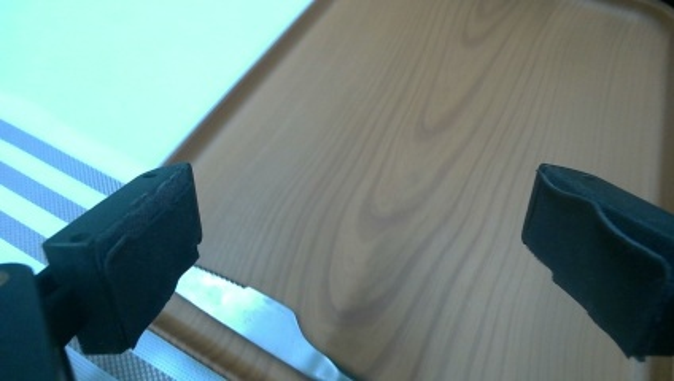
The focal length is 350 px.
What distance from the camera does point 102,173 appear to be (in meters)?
0.207

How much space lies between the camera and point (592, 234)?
0.068m

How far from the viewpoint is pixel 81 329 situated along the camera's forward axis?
6.1 cm

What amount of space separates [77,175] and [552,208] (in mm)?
242

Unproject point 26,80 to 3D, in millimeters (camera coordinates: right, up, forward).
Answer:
(-221, 79, 245)

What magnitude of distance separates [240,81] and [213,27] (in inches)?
3.37

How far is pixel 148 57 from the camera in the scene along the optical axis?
0.258 meters

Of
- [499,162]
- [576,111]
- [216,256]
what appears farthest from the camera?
[576,111]

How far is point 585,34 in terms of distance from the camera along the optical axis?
0.274 meters

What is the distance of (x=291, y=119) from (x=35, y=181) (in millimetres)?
157

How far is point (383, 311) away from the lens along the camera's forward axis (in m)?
0.167

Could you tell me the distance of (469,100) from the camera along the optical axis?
23.6 cm

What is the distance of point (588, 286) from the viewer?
0.230ft

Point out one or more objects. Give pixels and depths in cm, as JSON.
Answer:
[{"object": "serrated blade", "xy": [247, 313], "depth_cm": 16.4}]

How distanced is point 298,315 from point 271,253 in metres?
0.035

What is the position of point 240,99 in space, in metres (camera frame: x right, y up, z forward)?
(-0.063, 0.060, 0.228)

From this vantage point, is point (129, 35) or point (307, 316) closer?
point (307, 316)

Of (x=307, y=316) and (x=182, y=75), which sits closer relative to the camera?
(x=307, y=316)
